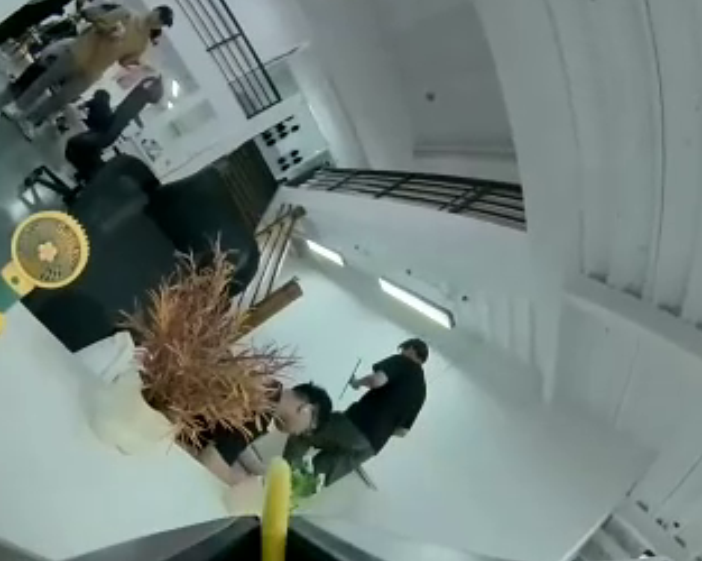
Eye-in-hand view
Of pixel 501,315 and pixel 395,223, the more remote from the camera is pixel 395,223.
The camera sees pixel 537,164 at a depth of 1.7m.
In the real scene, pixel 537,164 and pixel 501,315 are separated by 1.7m, point to point.
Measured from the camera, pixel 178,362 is 0.3m away.
